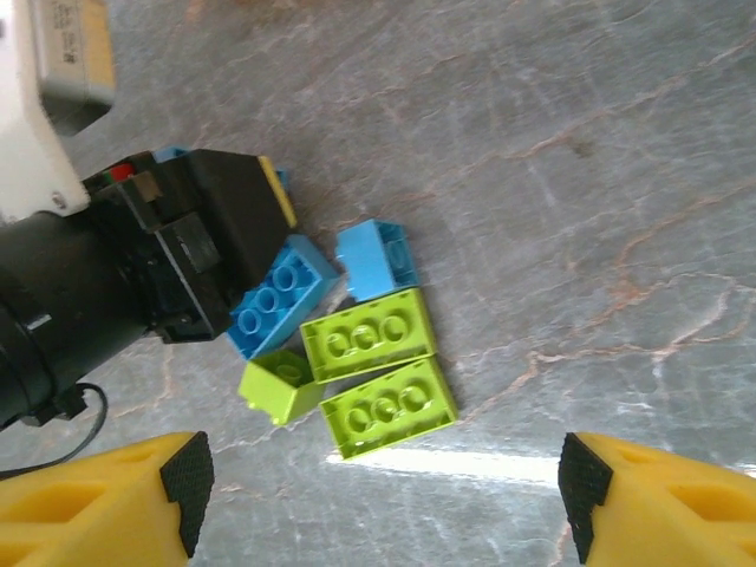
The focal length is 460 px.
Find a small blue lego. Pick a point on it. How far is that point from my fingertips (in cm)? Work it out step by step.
Where the fingertips would meet: pixel (384, 453), depth ≈ 9.3 cm
Small blue lego: pixel (371, 248), depth ≈ 19.8 cm
Forward = object depth − fingertip depth = 19.8 − 9.3 = 10.5 cm
Right of the fingertips ≈ -0.5 cm
Down from the fingertips ≈ -4.8 cm
Straight-line distance = √(forward² + right² + down²) = √(10.5² + (-0.5)² + (-4.8)²) = 11.6 cm
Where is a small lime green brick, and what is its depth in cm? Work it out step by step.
Location: (405, 404)
Edges: (376, 378), (402, 440)
Size in the image = √((402 − 376)² + (440 − 378)²) = 67 px
Real size ≈ 3.2 cm
Depth = focal length × real size / size in the image = 460 × 3.2 / 67 = 22.0 cm
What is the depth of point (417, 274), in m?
0.223
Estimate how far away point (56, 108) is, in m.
0.156
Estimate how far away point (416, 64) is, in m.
0.220
